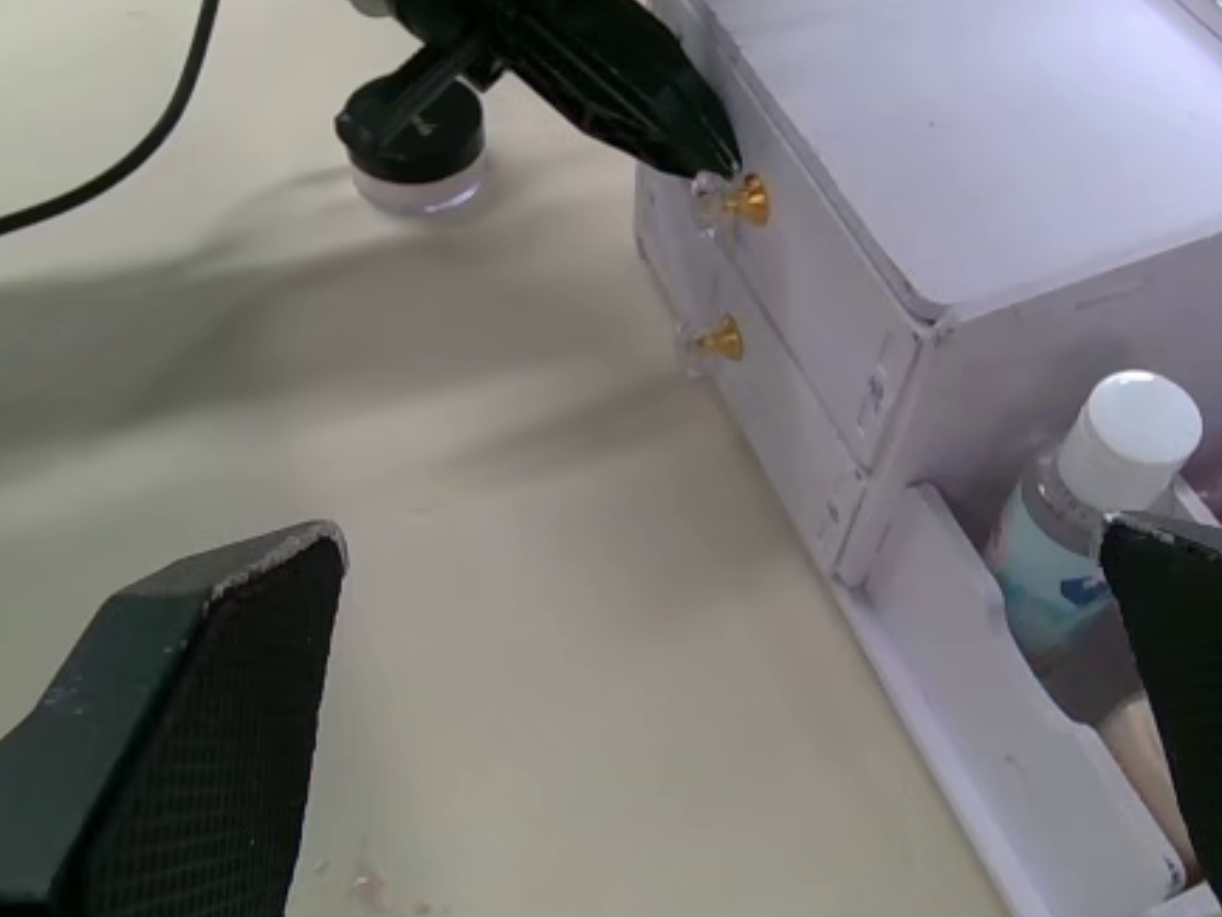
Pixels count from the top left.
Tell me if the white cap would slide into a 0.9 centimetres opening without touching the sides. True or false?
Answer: false
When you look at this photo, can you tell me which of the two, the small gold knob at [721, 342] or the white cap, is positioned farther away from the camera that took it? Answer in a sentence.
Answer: Of the small gold knob at [721, 342] and the white cap, the camera is farther from the small gold knob.
